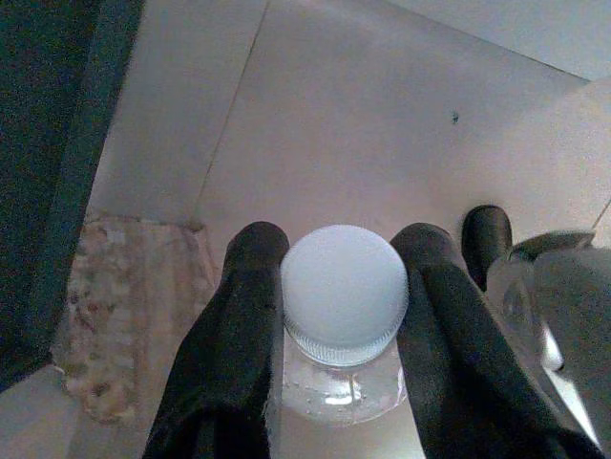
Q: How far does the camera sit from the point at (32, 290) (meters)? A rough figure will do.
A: 0.73 meters.
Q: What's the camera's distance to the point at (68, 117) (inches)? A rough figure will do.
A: Approximately 25 inches.
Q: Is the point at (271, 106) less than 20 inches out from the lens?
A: No.
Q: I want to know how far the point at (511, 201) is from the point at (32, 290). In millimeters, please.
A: Looks like 866 millimeters.
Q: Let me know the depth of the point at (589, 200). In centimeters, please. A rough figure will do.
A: Approximately 60 centimeters.
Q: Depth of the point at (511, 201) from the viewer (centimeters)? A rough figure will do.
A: Its depth is about 62 centimeters.
